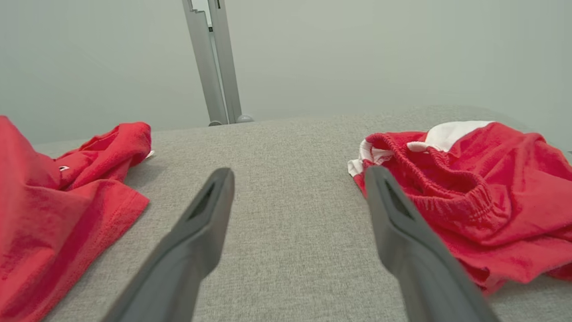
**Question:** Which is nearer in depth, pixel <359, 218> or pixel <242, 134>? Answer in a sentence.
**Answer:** Pixel <359, 218> is closer to the camera.

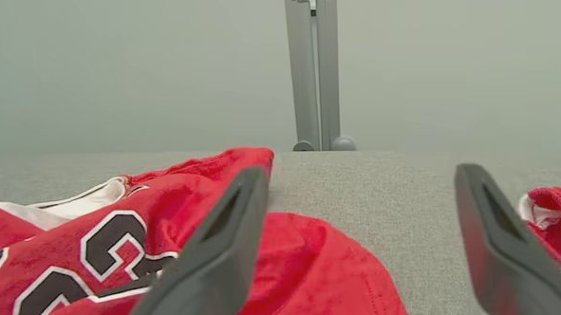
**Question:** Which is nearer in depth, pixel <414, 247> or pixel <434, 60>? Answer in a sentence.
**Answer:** Pixel <414, 247> is closer to the camera.

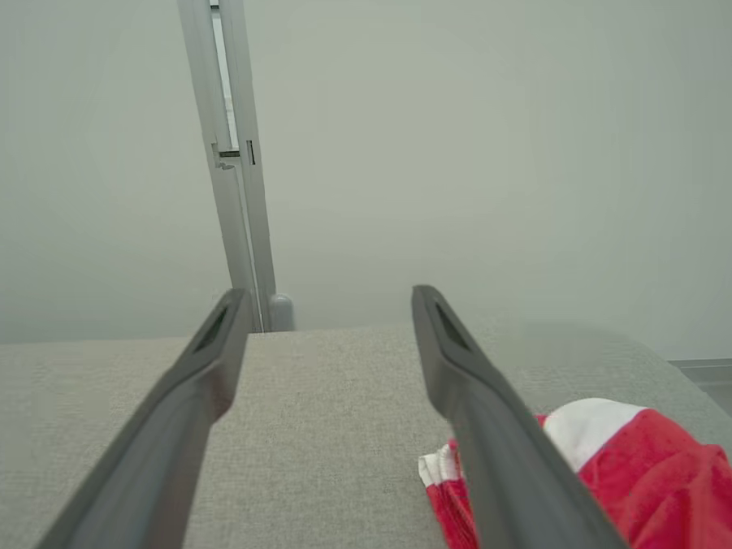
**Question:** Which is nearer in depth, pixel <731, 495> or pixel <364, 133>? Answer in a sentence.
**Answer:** Pixel <731, 495> is closer to the camera.

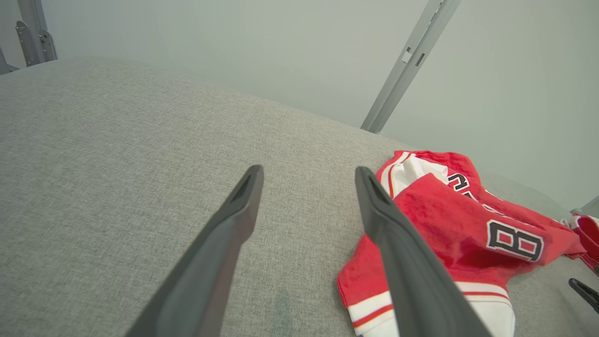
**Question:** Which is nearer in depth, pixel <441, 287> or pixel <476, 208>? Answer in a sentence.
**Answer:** Pixel <441, 287> is closer to the camera.

